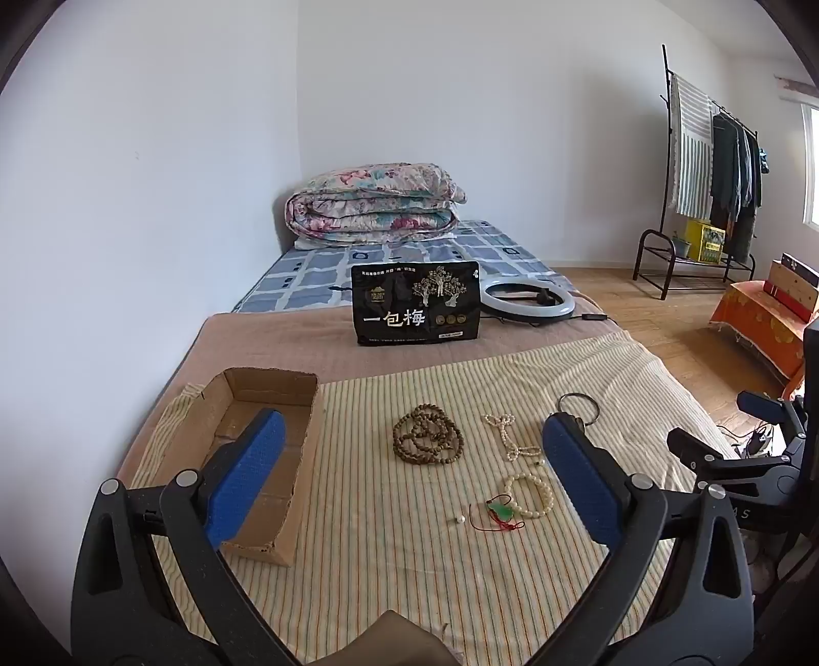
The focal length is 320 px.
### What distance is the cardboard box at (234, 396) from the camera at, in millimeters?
Roughly 438 millimeters.

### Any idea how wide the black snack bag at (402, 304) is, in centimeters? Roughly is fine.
15 centimeters, roughly.

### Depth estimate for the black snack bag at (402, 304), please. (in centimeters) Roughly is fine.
I'd say 58 centimeters.

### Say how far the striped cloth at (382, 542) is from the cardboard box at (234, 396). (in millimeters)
I'd say 321 millimeters.

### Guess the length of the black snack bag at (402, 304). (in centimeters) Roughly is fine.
That's around 24 centimeters.

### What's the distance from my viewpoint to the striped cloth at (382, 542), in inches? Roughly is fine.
Approximately 11 inches.

